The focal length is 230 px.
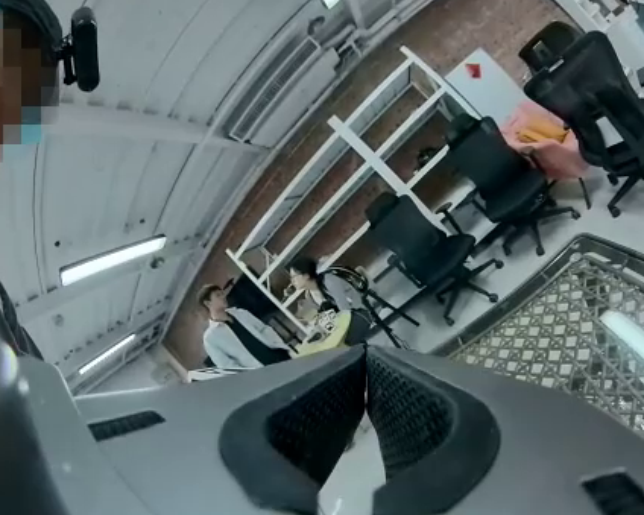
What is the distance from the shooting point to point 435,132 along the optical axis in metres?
2.131

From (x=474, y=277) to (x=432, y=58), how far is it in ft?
8.290

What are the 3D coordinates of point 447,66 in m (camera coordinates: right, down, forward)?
(1.350, -2.220, 1.876)

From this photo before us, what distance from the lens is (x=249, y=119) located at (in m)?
2.125

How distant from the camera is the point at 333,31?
1.862 m

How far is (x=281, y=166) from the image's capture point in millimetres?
2898

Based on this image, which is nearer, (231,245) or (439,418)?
(439,418)

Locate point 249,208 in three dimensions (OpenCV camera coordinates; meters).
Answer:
(-1.035, -0.674, 3.242)

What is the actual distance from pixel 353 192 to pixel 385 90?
1.152 meters

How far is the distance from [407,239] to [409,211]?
9.43 inches

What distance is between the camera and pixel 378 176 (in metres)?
2.558

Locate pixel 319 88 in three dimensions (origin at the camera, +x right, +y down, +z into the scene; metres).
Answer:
(-0.098, -1.927, 2.285)

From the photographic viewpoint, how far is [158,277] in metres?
3.810

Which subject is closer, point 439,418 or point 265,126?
point 439,418

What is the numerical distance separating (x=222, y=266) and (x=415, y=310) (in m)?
3.021

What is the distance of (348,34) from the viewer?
1.827m

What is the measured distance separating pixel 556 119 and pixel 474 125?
0.712 m

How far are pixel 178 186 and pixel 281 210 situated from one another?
1134 mm

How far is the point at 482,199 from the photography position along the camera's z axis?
5.711 ft

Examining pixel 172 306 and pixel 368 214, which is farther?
pixel 172 306

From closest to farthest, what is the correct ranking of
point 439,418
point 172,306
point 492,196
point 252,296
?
point 439,418
point 492,196
point 252,296
point 172,306

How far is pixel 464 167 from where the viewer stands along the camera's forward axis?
1.575m

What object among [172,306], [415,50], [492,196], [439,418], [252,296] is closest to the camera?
[439,418]
